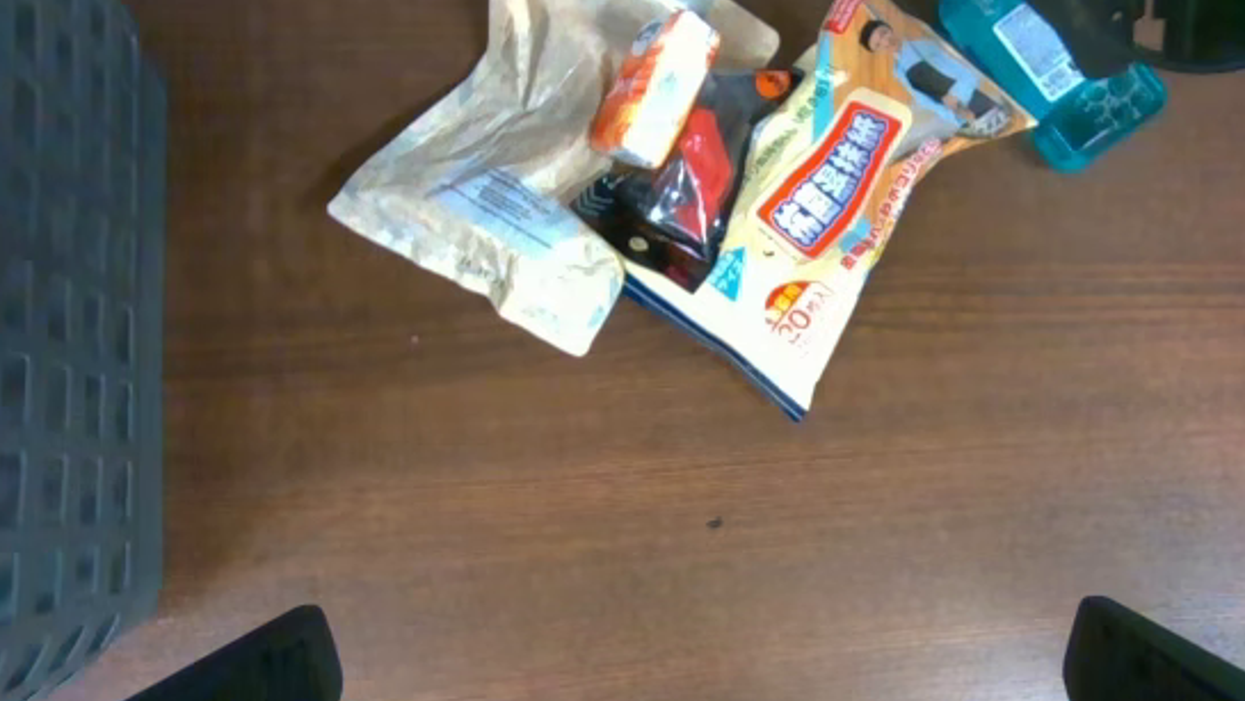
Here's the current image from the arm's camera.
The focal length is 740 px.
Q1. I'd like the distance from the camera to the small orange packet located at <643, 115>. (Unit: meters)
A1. 0.362 m

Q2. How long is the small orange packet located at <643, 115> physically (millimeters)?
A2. 80 mm

